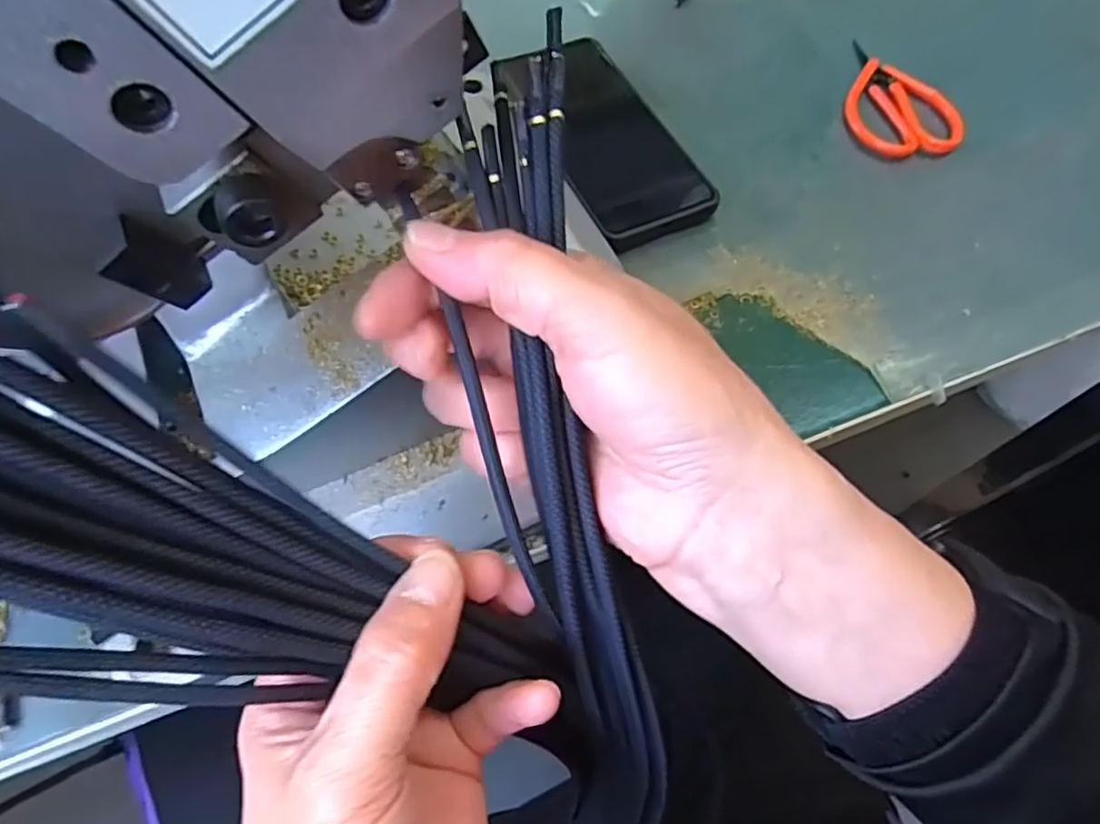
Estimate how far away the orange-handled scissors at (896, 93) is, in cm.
44.0
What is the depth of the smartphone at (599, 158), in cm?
40.5
